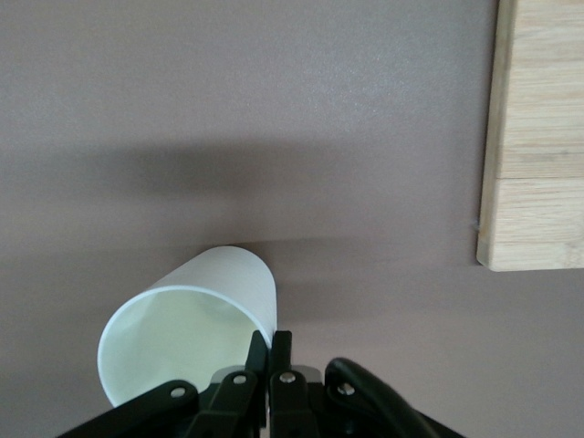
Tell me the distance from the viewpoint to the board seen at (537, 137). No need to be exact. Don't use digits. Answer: Seven inches.
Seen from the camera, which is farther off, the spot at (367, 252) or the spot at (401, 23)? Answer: The spot at (367, 252).
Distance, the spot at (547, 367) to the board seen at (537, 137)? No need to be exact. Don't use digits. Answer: Six inches.
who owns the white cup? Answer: can't tell from the photo
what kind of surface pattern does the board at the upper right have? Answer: It has a light wood grain with fine streaks running roughly horizontally.
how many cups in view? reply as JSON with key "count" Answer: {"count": 1}
